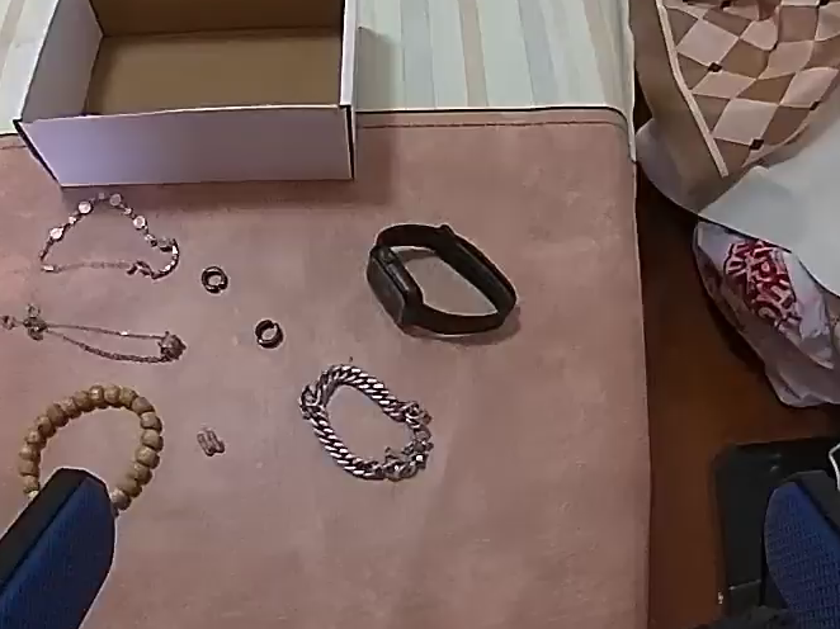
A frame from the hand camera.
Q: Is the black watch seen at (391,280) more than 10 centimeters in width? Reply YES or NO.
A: NO
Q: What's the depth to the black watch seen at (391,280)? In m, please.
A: 0.383
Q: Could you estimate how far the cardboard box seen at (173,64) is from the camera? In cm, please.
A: 46.6
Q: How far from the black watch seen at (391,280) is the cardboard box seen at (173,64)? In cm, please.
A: 21.4
